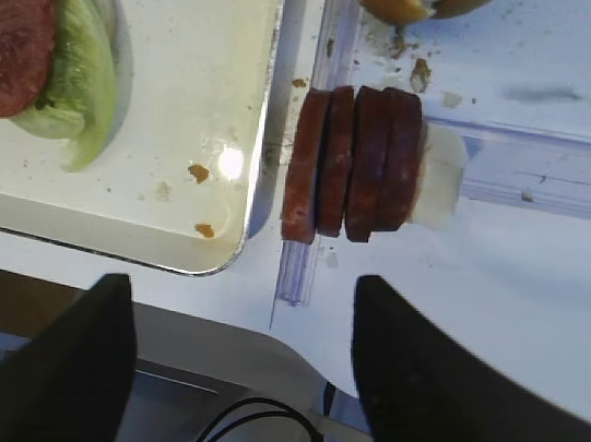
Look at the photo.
In the gripper's frame of reference, is the lettuce at 74,106 up or down from the jaws' axis, and how much? 0.6 centimeters up
how far is the hand from the tray at 199,26 at the finger tips Approximately 17.7 centimeters
Robot, how far forward along the gripper's axis is the lettuce at 74,106 from your fingertips? Approximately 15.8 centimeters
Left or right of the claw is the lettuce at 74,106? Left
